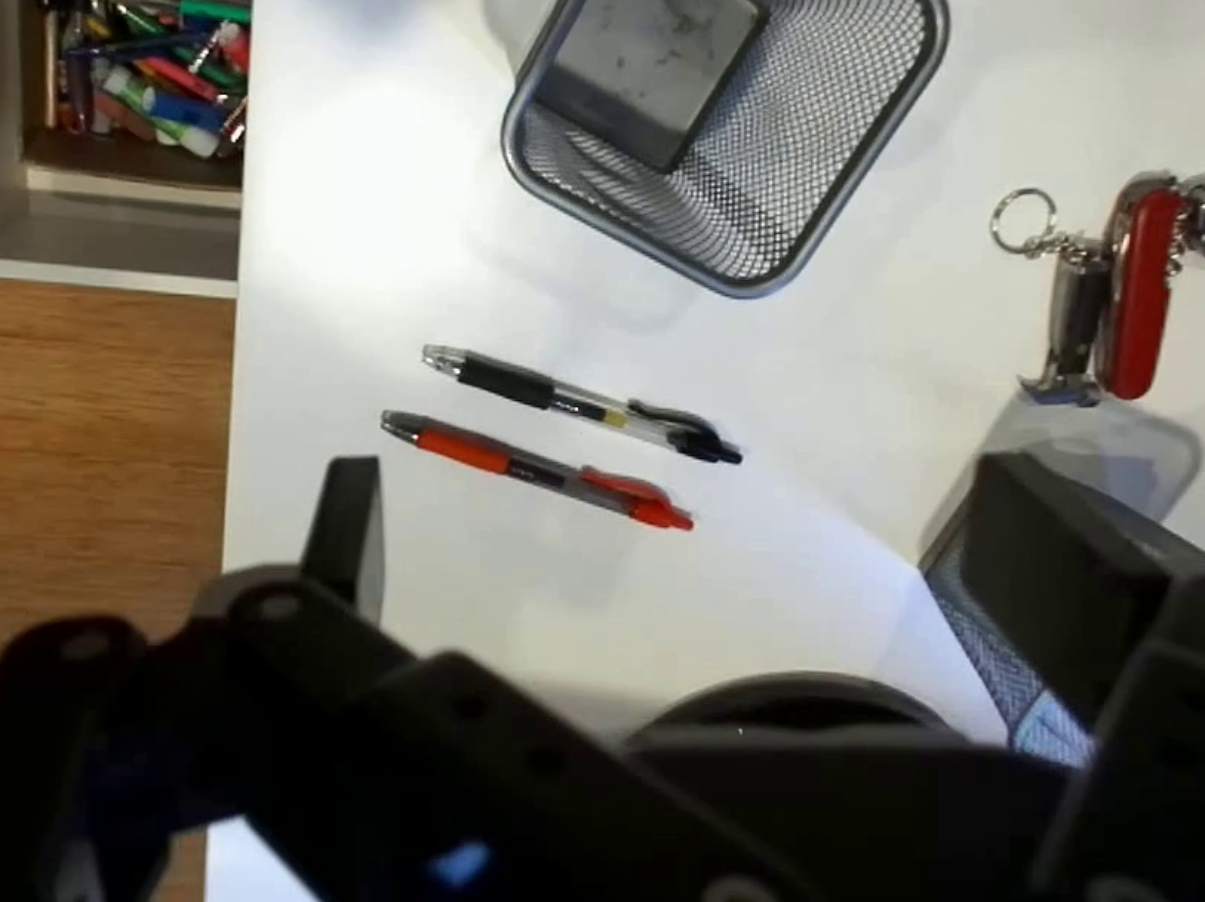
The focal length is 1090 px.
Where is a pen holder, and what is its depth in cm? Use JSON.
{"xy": [737, 49], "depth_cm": 39.9}
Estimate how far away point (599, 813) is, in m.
0.078
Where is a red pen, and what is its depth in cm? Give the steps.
Location: (632, 496)
Opposite edges: (383, 415), (688, 517)
Span in pixels = sqrt((688 - 383)^2 + (517 - 415)^2) = 322 px
Physical span: about 14.0 cm
Depth = focal length * physical span / span in pixels = 1090 * 14.0 / 322 = 47.4 cm
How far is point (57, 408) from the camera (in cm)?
126.4
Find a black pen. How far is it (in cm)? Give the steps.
Location: (678, 430)
Opposite edges: (423, 350), (740, 451)
Span in pixels = sqrt((740 - 423)^2 + (451 - 350)^2) = 333 px
Physical span: about 14.4 cm
Depth = focal length * physical span / span in pixels = 1090 * 14.4 / 333 = 47.1 cm
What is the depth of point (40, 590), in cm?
136.1
